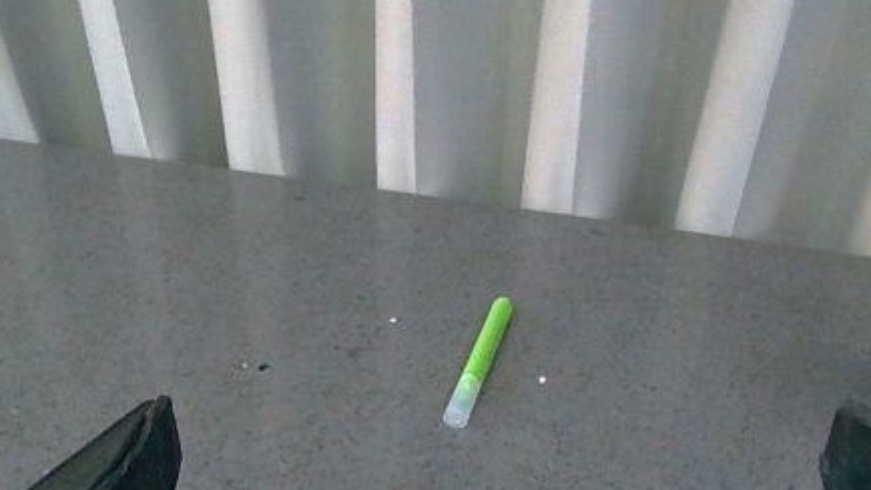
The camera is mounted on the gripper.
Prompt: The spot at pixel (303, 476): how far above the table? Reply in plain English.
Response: Its height is 0.0 inches.

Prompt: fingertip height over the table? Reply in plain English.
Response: I'd estimate 11.0 inches.

